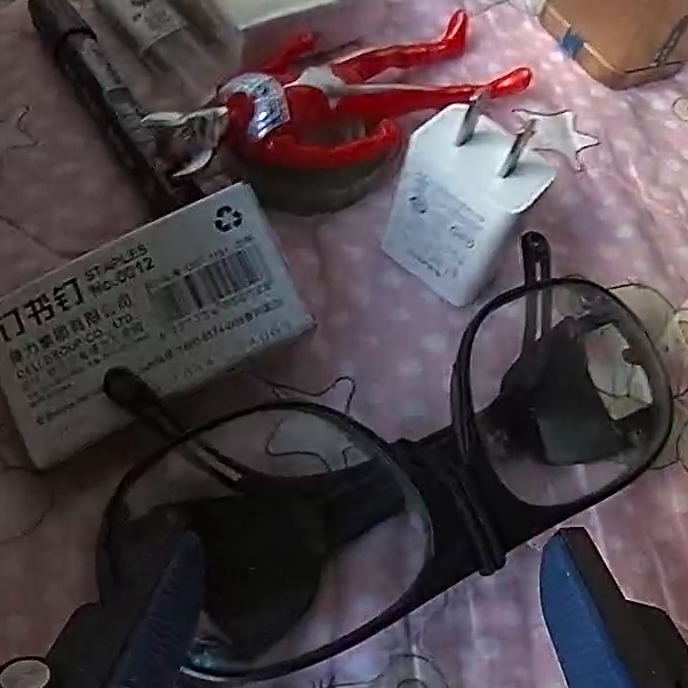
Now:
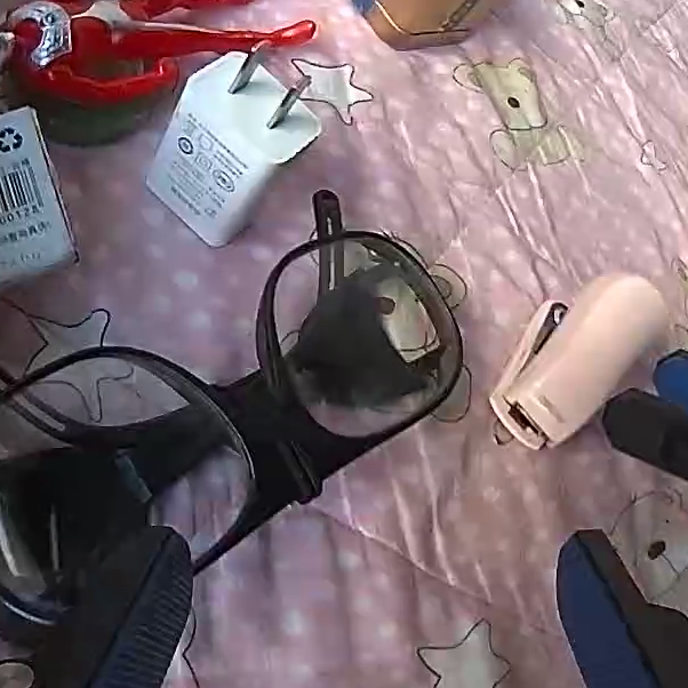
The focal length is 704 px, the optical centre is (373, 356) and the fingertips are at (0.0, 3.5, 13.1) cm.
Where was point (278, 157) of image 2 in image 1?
[515, 206]
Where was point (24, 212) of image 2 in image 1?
[256, 290]
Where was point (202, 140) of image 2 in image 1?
[435, 197]
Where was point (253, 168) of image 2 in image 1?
[490, 221]
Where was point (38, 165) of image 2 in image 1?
[263, 240]
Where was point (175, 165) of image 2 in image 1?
[410, 225]
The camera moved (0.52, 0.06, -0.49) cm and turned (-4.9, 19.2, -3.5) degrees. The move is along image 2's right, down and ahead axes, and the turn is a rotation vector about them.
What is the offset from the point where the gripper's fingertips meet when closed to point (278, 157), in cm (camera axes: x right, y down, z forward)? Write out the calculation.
Same point in image 1: (515, 206)
Lens distortion: too large to triangulate
Estimated depth ≈ 15.4 cm
Right of the camera ≈ -2.2 cm
Down from the camera ≈ -4.5 cm
From the fingertips = (right, down, depth) - fingertips = (-2.2, -4.5, 15.4) - (0.0, 3.5, 13.1) = (-2.2, -8.0, 2.3) cm
Between the fingers? no
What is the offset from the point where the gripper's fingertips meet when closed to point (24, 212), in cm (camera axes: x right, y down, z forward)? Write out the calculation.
Same point in image 1: (256, 290)
Lens distortion: too large to triangulate
Estimated depth ≈ 13.6 cm
Right of the camera ≈ -7.5 cm
Down from the camera ≈ -3.1 cm
From the fingertips = (right, down, depth) - fingertips = (-7.5, -3.1, 13.6) - (0.0, 3.5, 13.1) = (-7.5, -6.6, 0.5) cm
Between the fingers? no
